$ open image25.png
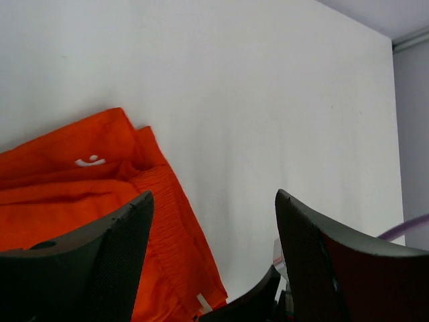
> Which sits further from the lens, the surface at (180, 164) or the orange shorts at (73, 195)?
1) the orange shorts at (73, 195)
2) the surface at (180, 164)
2) the surface at (180, 164)
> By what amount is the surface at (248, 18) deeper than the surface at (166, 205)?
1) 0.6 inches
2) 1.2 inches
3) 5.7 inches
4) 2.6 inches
3) 5.7 inches
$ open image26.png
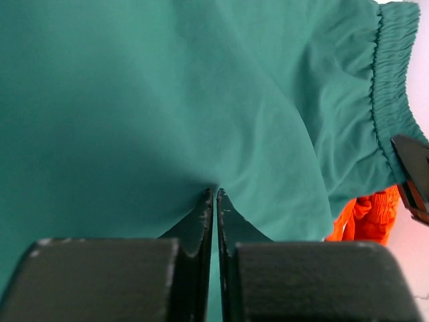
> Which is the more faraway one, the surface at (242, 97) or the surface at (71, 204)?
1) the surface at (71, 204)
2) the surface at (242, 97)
2) the surface at (242, 97)
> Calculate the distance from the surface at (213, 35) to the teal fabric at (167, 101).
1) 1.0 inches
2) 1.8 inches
2) 1.8 inches
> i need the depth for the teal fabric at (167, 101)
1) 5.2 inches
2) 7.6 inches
1) 5.2 inches
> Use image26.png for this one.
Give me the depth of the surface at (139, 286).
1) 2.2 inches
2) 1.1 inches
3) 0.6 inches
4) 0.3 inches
2) 1.1 inches
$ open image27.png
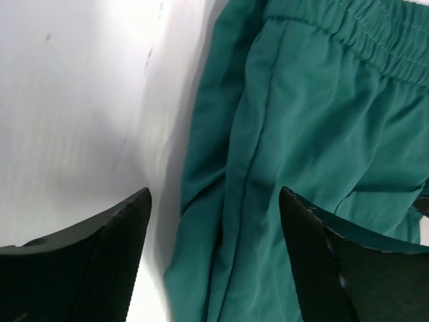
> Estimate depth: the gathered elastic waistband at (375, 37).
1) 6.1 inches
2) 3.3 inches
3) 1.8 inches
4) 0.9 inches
1) 6.1 inches
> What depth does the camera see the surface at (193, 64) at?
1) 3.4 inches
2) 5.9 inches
2) 5.9 inches
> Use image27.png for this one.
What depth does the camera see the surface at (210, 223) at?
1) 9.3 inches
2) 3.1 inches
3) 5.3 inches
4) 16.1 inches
3) 5.3 inches
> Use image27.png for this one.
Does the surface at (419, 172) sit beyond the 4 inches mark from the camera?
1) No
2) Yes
2) Yes
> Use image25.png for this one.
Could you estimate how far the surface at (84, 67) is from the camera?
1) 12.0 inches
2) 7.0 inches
1) 12.0 inches
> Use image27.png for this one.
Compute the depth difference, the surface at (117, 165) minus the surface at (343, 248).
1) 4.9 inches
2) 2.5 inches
2) 2.5 inches
